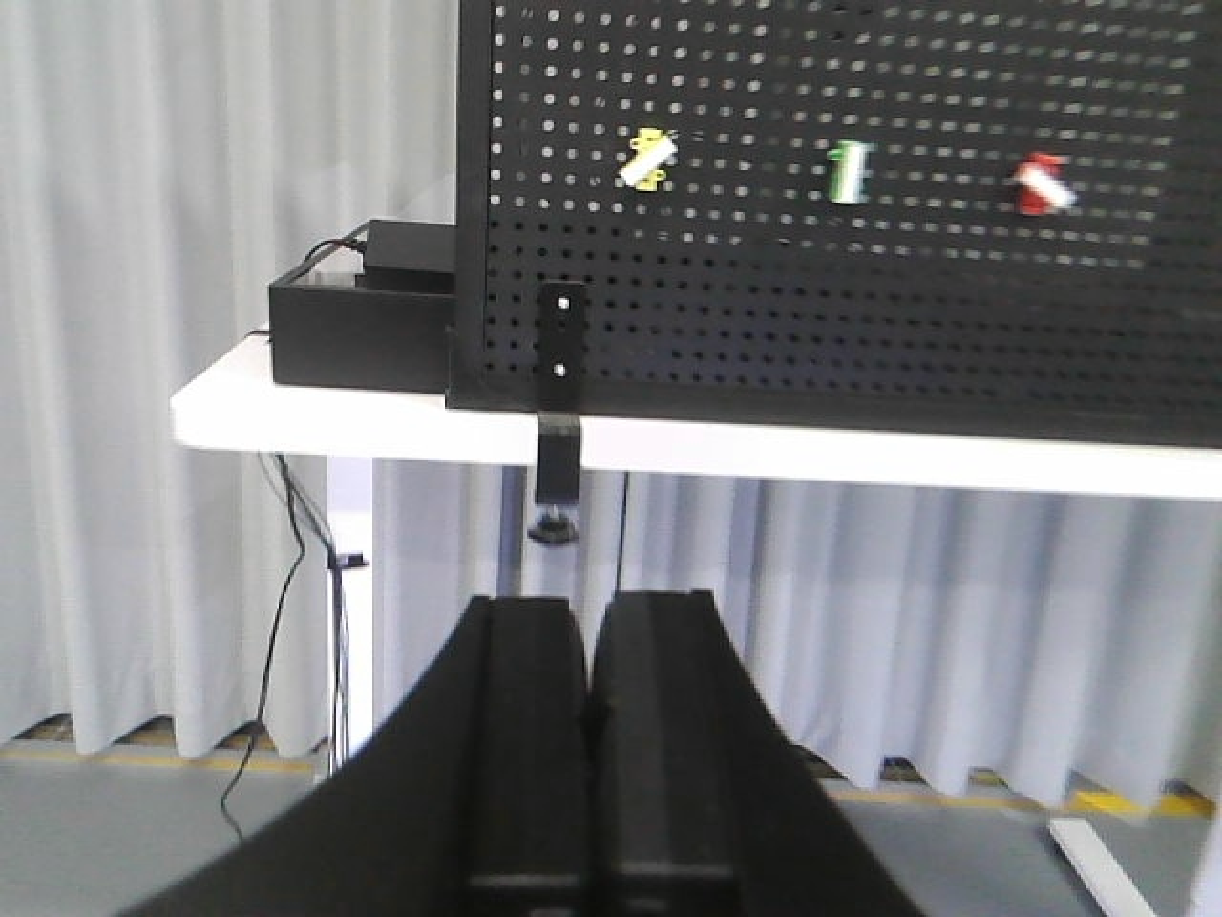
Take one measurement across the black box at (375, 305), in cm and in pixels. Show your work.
Real size ≈ 12.6 cm
Opposite edges: (269, 301), (452, 309)
Apparent size = √((452 − 269)² + (309 − 301)²) = 183 px
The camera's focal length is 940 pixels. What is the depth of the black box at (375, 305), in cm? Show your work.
Distance = focal length × real size / apparent size = 940 × 12.6 / 183 = 64.7 cm
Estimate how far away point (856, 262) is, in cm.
62.8
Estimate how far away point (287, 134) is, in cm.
126.0
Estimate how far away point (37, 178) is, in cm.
125.3
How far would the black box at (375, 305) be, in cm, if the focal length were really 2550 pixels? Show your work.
Distance = focal length × real size / apparent size = 2550 × 12.6 / 183 = 175.6 cm
